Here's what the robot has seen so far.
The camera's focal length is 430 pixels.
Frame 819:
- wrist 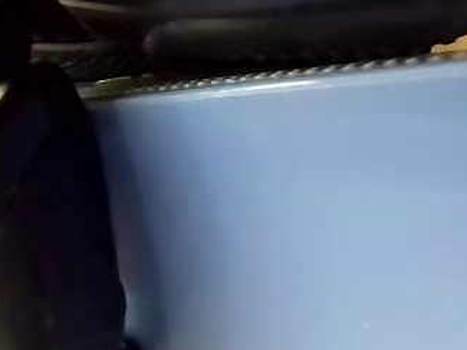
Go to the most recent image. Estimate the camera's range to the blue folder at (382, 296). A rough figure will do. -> About 6 cm from the camera.
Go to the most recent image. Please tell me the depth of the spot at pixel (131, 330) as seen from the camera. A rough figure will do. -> Estimated at 9 cm.
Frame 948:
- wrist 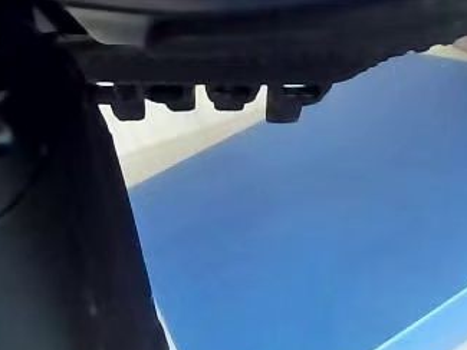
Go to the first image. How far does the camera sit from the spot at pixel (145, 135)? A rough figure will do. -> Depth: 7 cm.
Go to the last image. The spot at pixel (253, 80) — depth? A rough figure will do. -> I'd estimate 8 cm.
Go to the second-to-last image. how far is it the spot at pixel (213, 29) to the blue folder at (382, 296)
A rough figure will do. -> Approximately 4 cm.
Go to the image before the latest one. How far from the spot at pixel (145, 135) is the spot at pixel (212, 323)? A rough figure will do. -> Somewhere around 4 cm.
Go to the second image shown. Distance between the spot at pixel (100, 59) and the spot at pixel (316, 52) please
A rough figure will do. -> Around 3 cm, point to point.
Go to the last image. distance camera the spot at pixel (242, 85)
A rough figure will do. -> 8 cm from the camera.
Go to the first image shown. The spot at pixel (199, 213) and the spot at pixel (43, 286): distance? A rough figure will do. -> Just about 3 cm.
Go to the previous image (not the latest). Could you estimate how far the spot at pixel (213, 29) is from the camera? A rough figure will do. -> Depth: 5 cm.
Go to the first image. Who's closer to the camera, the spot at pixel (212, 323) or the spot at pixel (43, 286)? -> Looks like the spot at pixel (43, 286).
